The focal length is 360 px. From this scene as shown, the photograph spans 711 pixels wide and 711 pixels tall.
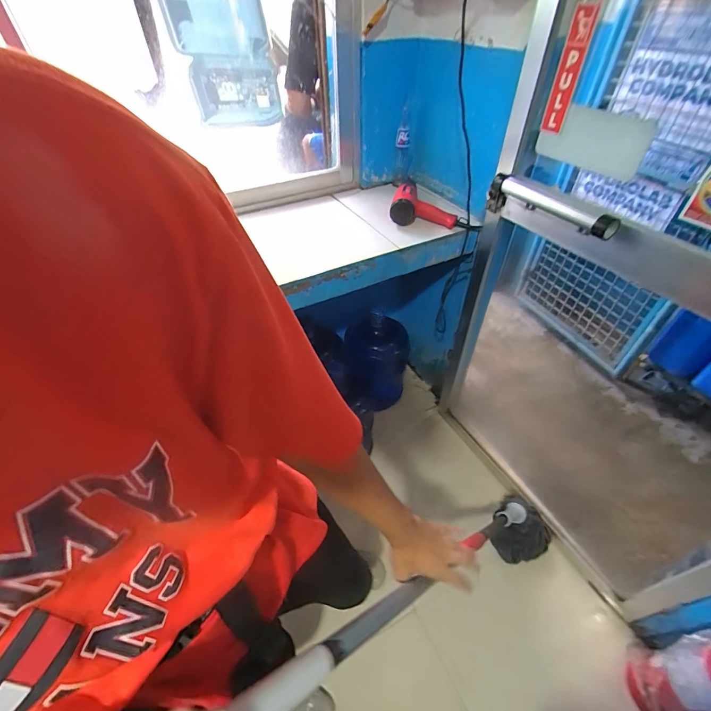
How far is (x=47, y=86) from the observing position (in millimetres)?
123

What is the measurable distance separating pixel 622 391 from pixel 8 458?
86.88 inches

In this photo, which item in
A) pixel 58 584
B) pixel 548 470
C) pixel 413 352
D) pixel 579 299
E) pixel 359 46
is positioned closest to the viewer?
pixel 58 584

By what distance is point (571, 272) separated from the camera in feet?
6.000

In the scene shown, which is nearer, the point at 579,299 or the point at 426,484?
the point at 426,484

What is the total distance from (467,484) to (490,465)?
0.384 ft

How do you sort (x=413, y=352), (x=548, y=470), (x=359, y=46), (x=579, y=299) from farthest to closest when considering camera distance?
(x=579, y=299), (x=413, y=352), (x=548, y=470), (x=359, y=46)

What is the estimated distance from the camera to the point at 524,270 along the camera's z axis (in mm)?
2044

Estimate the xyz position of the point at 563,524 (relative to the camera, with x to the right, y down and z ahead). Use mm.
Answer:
(752, 613, 1308)

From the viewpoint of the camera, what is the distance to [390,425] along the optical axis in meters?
1.700

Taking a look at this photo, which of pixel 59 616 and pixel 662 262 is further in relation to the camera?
pixel 662 262

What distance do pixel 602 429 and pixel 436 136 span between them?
4.538 feet

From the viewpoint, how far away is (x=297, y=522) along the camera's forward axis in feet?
1.459

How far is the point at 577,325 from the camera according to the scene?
1909 millimetres

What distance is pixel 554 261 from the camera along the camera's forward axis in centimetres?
188.7

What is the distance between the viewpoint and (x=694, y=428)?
1630mm

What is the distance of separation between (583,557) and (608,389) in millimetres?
914

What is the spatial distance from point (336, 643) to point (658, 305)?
181.8 centimetres

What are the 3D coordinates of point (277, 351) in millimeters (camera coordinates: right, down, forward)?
(-47, -2, 215)

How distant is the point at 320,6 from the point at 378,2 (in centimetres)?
15.6

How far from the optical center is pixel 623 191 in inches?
58.61

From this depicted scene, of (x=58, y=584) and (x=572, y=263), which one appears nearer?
(x=58, y=584)

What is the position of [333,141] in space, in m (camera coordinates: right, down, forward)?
(-0.076, -0.737, 1.244)
